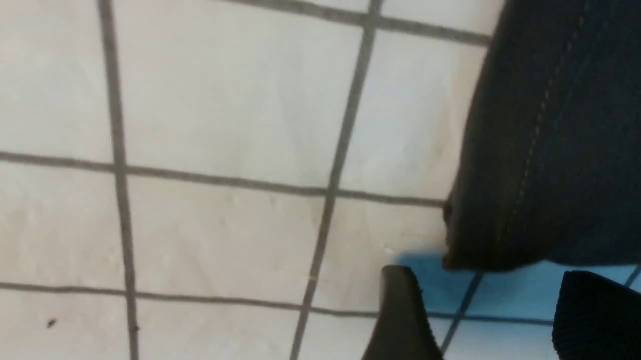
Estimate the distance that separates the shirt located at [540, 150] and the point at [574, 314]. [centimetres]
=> Measured point to point, the shirt located at [540, 150] and the point at [574, 314] are 4.2 centimetres apart.
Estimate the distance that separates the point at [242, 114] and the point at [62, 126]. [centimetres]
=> Measured point to point, the point at [242, 114] and the point at [62, 126] are 3.8 centimetres apart.
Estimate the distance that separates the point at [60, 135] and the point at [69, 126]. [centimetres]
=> Measured point to point, the point at [60, 135] and the point at [69, 126] are 0.3 centimetres apart.
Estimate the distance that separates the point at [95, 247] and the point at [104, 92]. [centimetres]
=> Measured point to point, the point at [95, 247] and the point at [104, 92] are 4.3 centimetres apart.
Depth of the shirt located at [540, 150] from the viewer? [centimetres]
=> The distance between the lens and the shirt located at [540, 150] is 10.5 centimetres.
